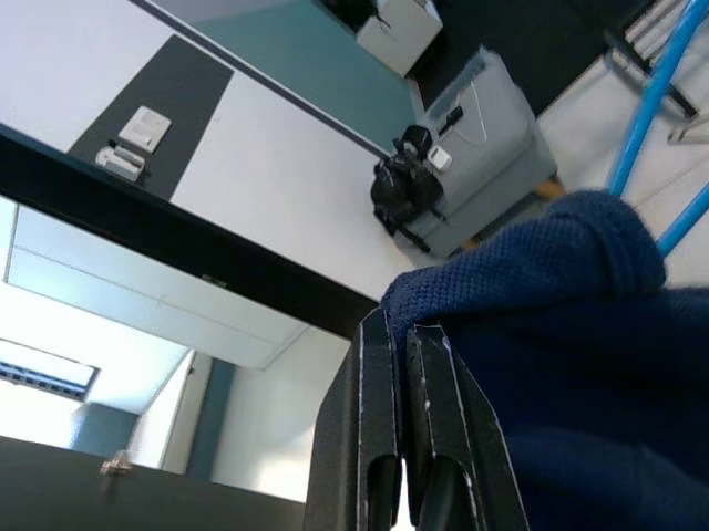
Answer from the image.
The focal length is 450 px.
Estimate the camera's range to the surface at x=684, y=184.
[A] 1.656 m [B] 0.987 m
[B]

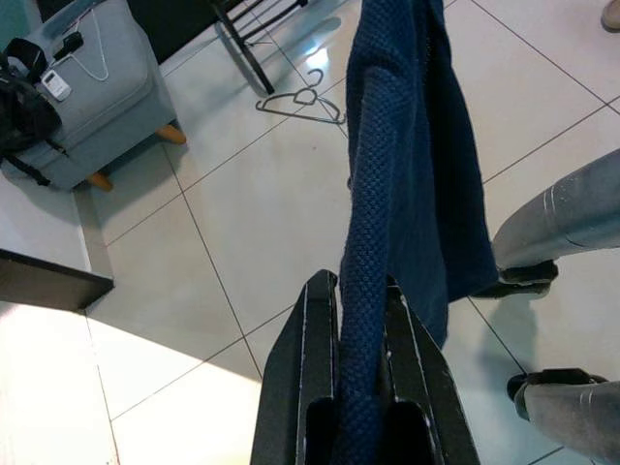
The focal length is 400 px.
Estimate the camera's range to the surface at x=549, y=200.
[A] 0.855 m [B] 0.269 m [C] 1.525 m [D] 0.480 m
[D]

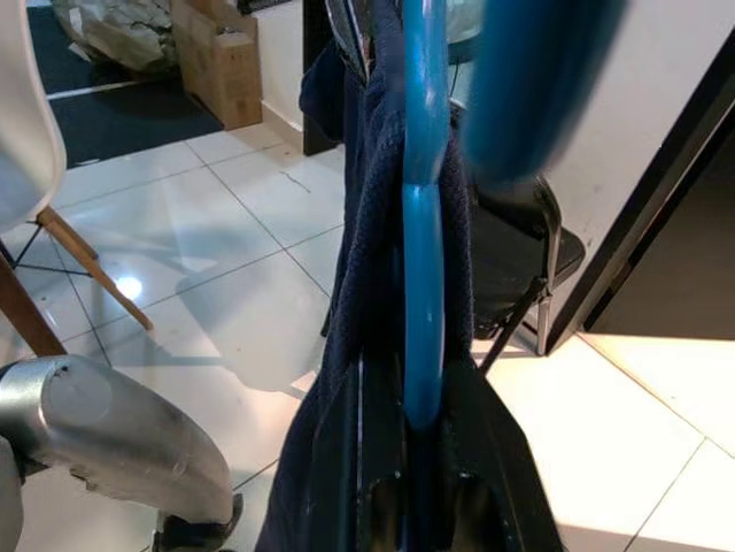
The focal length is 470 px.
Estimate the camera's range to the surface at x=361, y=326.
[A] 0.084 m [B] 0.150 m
[A]

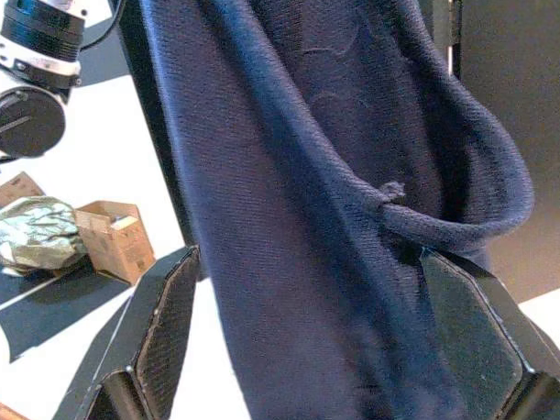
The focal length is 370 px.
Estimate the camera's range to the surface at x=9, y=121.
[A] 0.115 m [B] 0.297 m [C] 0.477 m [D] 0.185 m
[B]

